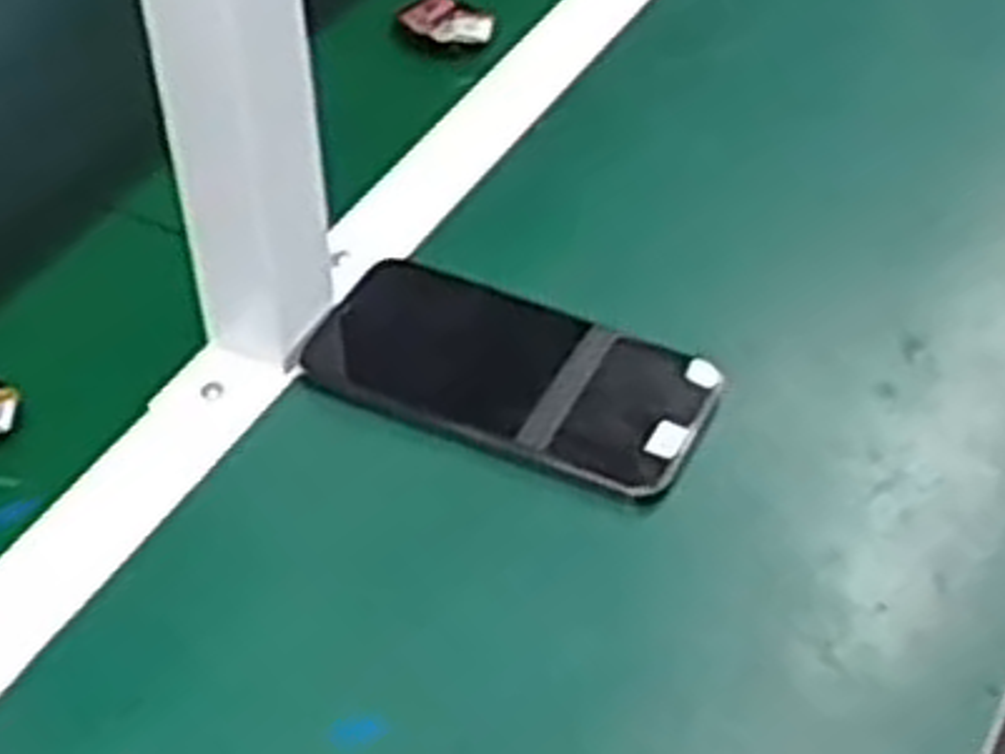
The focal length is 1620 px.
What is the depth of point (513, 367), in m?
0.650
